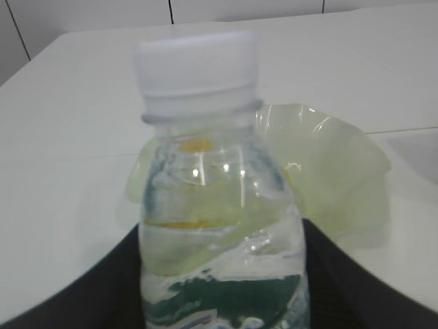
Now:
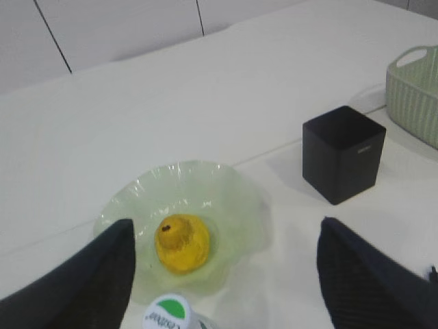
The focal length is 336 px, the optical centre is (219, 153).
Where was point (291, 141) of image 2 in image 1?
[429, 125]
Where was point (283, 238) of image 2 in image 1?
[405, 236]
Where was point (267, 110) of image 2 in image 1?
[396, 87]
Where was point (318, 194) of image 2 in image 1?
out of view
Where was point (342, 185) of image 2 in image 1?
out of view
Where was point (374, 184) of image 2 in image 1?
out of view
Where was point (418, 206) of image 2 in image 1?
out of view
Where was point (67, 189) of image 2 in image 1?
[132, 115]
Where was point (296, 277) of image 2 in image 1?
[423, 297]
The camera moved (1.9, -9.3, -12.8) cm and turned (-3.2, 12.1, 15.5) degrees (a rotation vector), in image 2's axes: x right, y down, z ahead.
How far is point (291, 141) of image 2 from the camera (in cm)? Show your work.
Same point in image 1: (429, 125)
Lens distortion: small
Corrected for the turn = (429, 125) rotated by (3.2, -12.1, -15.5) degrees = (327, 68)
Disparity in y = 68 − 141 = -73 px
Pixels from centre = 68 − 153 = -85 px
Depth = (focal length × move down − pixels from centre × move ahead) / disparity = (336 × (-9.3) − (-85) × (-12.8)) / (-73) = (-3124.8 − 1088) / (-73) = -4212.8 / (-73) = 57.7 cm
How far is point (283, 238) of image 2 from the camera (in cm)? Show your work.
Same point in image 1: (405, 236)
Lens distortion: small
Corrected for the turn = (405, 236) rotated by (3.2, -12.1, -15.5) degrees = (332, 172)
Disparity in y = 172 − 238 = -66 px
Pixels from centre = 172 − 153 = 19 px
Depth = (focal length × move down − pixels from centre × move ahead) / disparity = (336 × (-9.3) − 19 × (-12.8)) / (-66) = (-3124.8 − (-243.2)) / (-66) = -2881.6 / (-66) = 43.7 cm
